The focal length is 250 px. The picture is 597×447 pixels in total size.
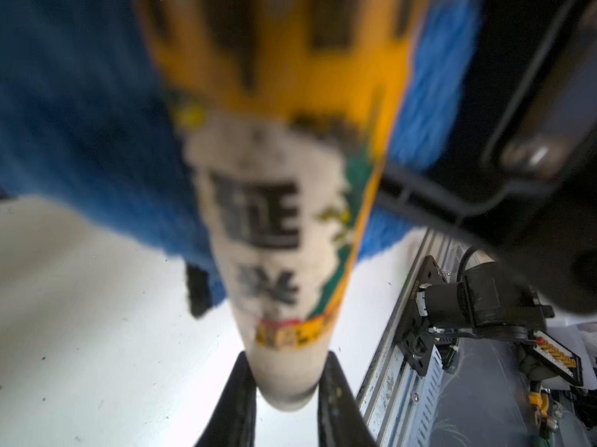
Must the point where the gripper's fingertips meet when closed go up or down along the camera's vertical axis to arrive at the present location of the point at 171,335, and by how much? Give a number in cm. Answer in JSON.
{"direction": "down", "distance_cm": 3.1}

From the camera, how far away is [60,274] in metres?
0.159

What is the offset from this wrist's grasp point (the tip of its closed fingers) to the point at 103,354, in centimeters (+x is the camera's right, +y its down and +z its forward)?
(-12.6, 3.2, 6.6)

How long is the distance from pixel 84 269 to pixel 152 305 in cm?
5.1

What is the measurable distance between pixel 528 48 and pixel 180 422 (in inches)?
9.68

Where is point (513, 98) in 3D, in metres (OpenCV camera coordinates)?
(0.040, -0.022, 0.048)

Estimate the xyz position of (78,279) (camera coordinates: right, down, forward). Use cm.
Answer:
(-15.0, 3.6, 16.4)

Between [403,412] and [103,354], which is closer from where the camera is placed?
[103,354]

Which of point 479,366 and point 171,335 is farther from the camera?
point 479,366

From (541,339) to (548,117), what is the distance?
2.624 ft

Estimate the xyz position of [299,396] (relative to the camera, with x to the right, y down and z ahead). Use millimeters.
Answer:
(0, 46, 71)

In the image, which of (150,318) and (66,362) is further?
(150,318)

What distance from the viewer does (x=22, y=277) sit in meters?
0.147

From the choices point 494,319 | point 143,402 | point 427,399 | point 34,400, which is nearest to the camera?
point 34,400

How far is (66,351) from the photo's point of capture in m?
0.151

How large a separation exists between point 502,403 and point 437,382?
0.766 ft

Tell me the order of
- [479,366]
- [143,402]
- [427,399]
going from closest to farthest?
[143,402], [427,399], [479,366]

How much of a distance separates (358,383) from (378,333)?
0.070 meters

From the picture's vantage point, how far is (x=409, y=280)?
427mm

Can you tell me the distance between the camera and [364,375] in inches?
11.97

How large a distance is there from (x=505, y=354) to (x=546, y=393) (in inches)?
6.84

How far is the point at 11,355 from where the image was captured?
0.137 m

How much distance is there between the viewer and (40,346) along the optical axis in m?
0.145

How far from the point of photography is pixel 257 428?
0.203 feet

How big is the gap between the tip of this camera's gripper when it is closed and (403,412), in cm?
31.7

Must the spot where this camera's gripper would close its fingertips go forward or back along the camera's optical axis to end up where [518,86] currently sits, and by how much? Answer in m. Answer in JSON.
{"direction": "back", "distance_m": 0.048}

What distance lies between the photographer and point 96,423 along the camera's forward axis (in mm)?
151
